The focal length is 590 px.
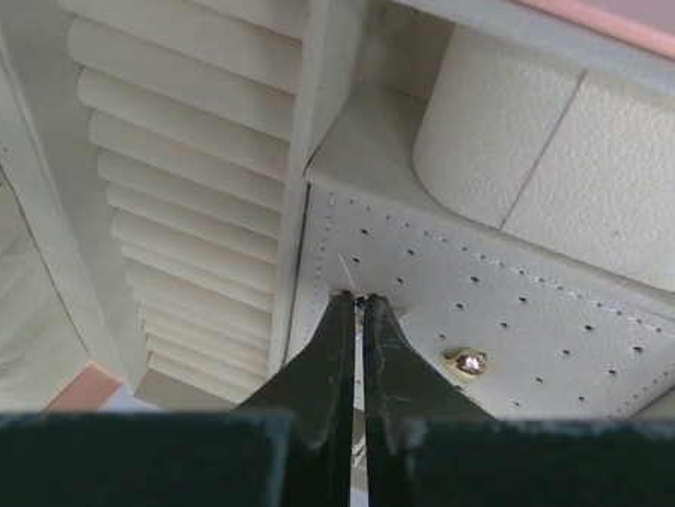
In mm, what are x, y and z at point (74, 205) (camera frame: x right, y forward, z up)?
(-74, 168, 14)

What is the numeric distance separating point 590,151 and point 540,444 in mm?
76

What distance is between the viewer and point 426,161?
12.2 cm

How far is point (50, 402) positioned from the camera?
0.257 metres

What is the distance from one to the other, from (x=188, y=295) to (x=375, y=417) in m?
0.143

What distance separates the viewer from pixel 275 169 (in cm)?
14.2

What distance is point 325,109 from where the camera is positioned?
12.2 centimetres

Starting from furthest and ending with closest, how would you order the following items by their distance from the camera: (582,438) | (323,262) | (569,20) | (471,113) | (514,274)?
(323,262)
(514,274)
(471,113)
(569,20)
(582,438)

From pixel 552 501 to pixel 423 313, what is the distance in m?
0.124

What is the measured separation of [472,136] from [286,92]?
4.2 cm

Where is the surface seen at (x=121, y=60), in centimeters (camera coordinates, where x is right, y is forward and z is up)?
(-4.9, 13.4, 4.4)

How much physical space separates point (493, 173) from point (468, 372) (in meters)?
0.072

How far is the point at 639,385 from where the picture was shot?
0.140 meters

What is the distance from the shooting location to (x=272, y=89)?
125mm

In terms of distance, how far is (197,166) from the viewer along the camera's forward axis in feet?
0.498

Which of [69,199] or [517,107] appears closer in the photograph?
[517,107]

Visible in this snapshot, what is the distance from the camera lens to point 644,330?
0.412 feet

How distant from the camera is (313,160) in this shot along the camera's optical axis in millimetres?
127

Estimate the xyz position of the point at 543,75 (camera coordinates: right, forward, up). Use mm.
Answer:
(32, 90, 28)

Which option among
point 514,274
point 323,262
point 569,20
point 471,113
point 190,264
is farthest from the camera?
point 190,264

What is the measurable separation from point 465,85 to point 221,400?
0.204m

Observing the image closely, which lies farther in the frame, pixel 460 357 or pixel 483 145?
pixel 460 357
